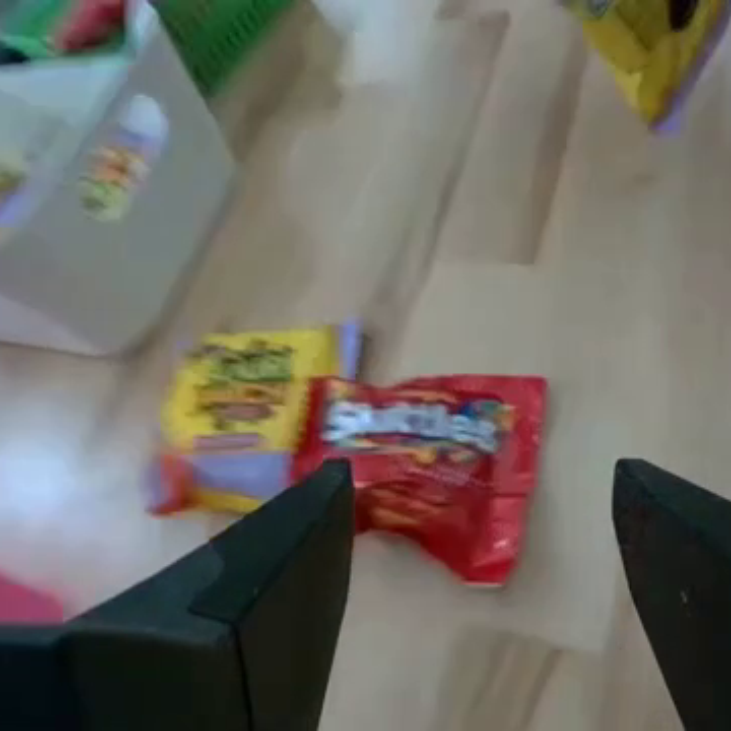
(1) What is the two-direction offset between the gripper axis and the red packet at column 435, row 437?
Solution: 0.7 centimeters to the left; 3.5 centimeters down.
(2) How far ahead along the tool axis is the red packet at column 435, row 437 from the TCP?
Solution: 9.3 centimeters.
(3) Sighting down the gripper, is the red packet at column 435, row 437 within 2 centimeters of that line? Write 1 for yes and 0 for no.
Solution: 0
